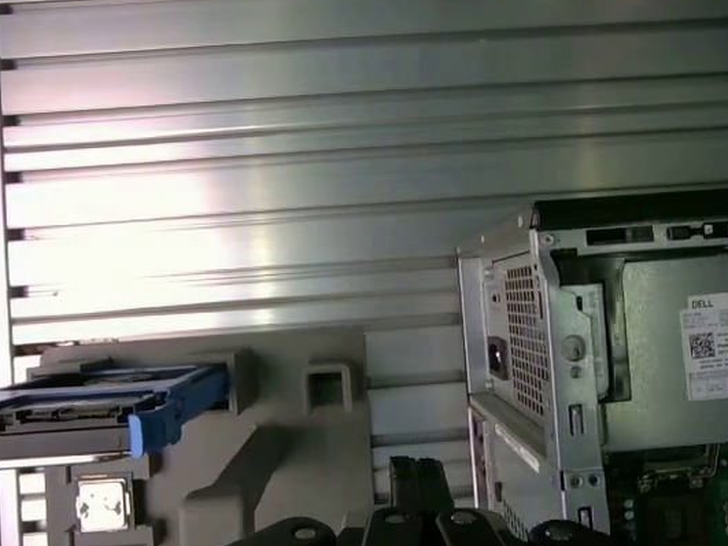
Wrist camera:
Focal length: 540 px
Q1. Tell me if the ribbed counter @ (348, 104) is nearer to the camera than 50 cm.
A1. Yes

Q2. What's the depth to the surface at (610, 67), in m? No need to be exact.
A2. 0.38 m

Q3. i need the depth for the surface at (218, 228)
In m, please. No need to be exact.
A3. 0.38 m

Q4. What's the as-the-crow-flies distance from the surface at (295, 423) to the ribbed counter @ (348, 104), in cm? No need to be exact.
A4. 22 cm

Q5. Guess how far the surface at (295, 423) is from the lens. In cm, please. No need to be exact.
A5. 37 cm

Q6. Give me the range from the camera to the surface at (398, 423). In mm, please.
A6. 371 mm

